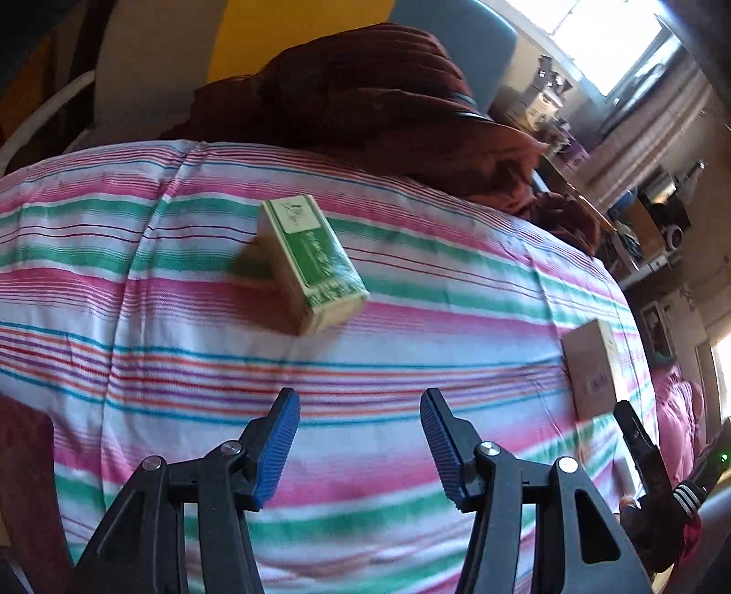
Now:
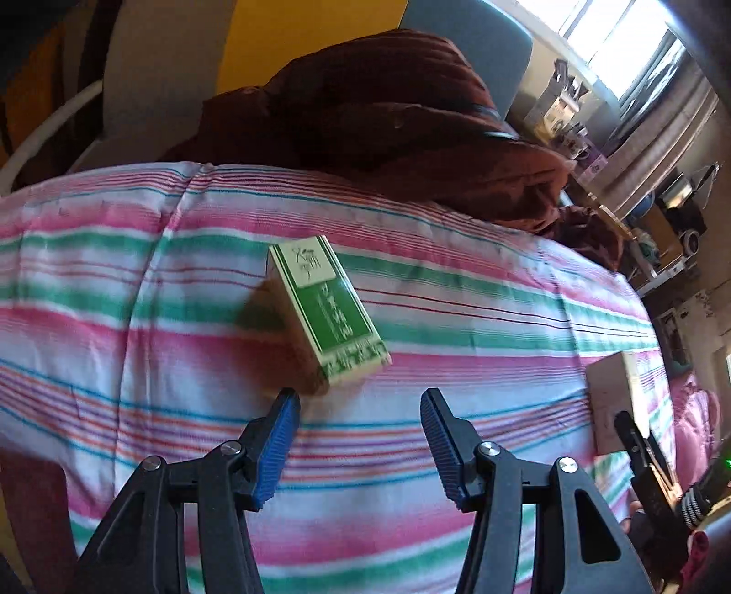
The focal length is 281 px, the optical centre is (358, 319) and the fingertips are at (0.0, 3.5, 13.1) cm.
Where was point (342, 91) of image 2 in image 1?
[328, 77]
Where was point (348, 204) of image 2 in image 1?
[332, 177]
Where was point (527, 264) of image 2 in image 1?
[501, 238]
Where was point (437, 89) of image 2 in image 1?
[416, 77]
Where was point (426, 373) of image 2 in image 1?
[404, 322]
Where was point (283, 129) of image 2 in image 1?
[272, 112]
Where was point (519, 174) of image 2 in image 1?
[490, 150]
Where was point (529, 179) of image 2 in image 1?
[500, 155]
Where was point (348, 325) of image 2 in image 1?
[331, 264]
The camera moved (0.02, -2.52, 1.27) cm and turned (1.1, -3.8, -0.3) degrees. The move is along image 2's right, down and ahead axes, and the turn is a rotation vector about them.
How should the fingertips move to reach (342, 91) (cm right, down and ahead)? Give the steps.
In image 1: (328, 77)
Lens distortion: too large to triangulate
Estimated depth ~ 17.7 cm
Right of the camera ~ -1.4 cm
Down from the camera ~ -19.1 cm
Offset = (right, down, depth) - fingertips = (-1.4, -19.1, 17.7) - (0.0, 3.5, 13.1) = (-1.4, -22.6, 4.6) cm
Between the fingers? no
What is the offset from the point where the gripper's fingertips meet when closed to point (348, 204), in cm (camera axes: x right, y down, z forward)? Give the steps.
In image 1: (332, 177)
Lens distortion: too large to triangulate
Estimated depth ~ 19.1 cm
Right of the camera ~ -0.8 cm
Down from the camera ~ -8.3 cm
Offset = (right, down, depth) - fingertips = (-0.8, -8.3, 19.1) - (0.0, 3.5, 13.1) = (-0.8, -11.8, 6.0) cm
Between the fingers? no
